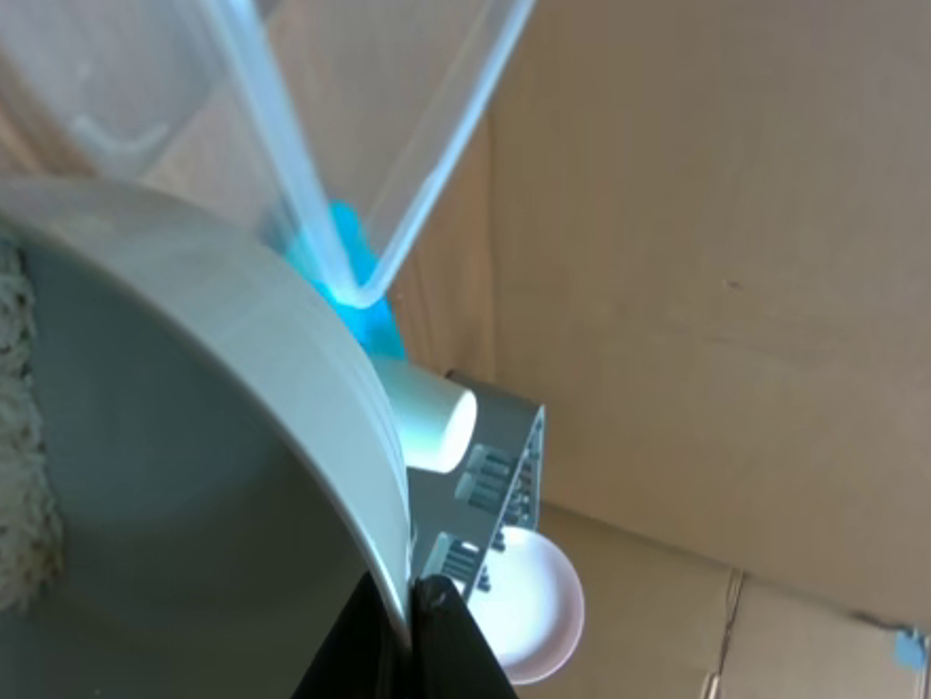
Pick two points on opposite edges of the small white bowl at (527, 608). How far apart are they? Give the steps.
Physical size ≈ 15.2 cm
Edge pixels: (500, 552), (564, 662)
Apparent size = √((564 - 500)² + (662 - 552)²) = 127 px
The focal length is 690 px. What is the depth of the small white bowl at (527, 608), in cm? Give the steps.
Depth = focal length × physical size / apparent size = 690 × 15.2 / 127 = 82.6 cm
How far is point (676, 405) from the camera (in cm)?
86.4
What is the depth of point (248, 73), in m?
0.14
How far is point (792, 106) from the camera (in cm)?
49.1
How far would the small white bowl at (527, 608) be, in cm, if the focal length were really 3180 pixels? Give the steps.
Depth = focal length × physical size / apparent size = 3180 × 15.2 / 127 = 380.6 cm
